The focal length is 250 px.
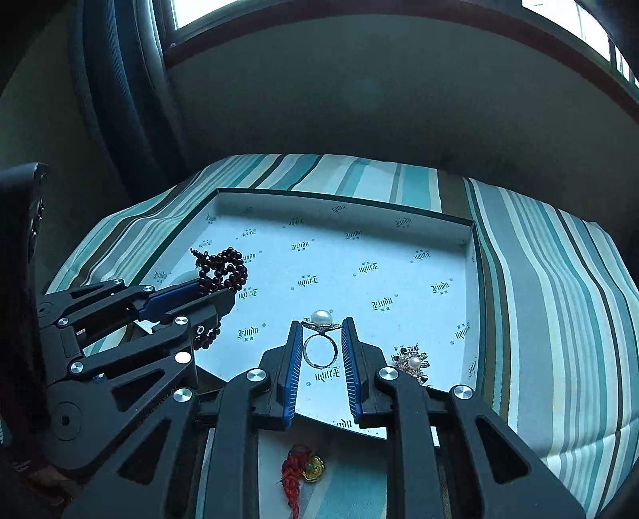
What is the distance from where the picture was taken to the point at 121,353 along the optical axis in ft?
0.23

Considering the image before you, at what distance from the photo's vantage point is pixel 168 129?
2.073ft

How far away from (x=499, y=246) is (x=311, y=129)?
0.59 m

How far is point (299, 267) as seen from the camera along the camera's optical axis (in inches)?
9.67

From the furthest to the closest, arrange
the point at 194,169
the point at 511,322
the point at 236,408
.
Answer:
the point at 194,169 > the point at 511,322 > the point at 236,408

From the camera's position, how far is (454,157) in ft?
1.80

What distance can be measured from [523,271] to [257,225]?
331mm

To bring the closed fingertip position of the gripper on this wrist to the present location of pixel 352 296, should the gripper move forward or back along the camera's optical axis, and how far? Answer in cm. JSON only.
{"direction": "forward", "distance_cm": 8.8}

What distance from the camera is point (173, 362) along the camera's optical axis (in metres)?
0.08

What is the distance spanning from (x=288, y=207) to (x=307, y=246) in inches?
2.52

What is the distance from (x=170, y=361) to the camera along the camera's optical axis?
78 mm

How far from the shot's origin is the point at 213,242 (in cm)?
28.7

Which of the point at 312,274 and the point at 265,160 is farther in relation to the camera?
the point at 265,160

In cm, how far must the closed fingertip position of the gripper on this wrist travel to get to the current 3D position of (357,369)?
4.8

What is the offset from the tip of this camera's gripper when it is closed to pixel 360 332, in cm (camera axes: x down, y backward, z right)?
(1.6, -6.4, 3.0)

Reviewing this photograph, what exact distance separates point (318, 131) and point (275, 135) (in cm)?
14.4

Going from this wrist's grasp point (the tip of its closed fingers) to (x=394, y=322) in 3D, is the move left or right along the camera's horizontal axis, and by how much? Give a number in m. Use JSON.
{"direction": "right", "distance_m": 0.059}

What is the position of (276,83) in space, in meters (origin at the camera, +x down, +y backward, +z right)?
(-0.517, -0.533, -0.129)

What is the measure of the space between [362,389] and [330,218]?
0.23 metres

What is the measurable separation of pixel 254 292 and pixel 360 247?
0.12m

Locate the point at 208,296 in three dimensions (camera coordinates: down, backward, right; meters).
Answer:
(0.018, -0.134, -0.068)

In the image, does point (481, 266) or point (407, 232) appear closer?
point (481, 266)

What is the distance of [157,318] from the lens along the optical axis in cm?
12.0

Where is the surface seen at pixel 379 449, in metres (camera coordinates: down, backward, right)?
(0.126, -0.131, 0.039)

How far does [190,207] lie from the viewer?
389mm

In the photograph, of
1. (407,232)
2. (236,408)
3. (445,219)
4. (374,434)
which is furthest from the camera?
(407,232)
